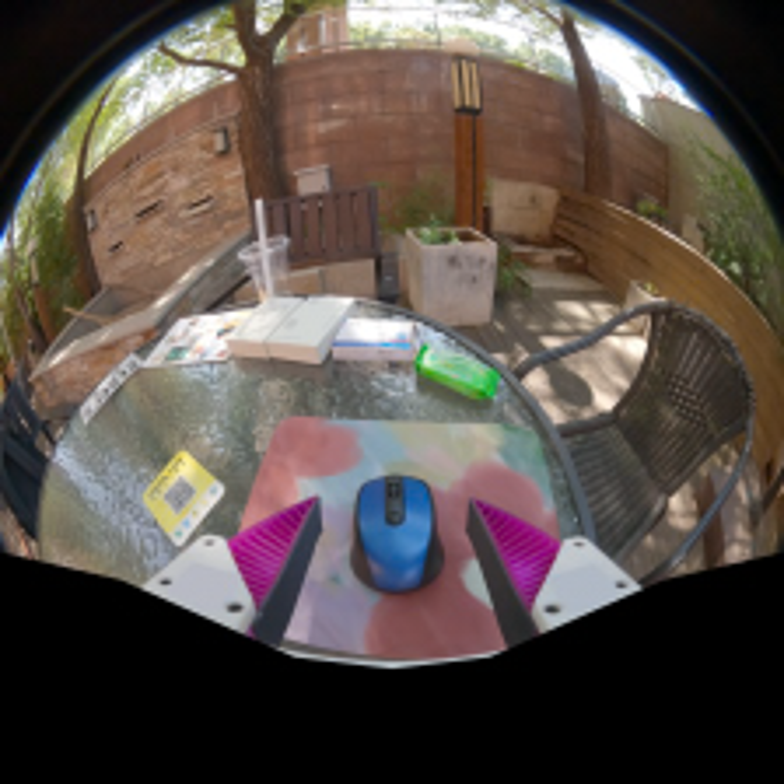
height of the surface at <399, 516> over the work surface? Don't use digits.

four centimetres

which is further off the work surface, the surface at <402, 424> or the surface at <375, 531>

the surface at <375, 531>

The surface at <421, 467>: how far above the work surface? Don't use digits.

zero centimetres

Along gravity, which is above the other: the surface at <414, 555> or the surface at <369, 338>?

the surface at <414, 555>

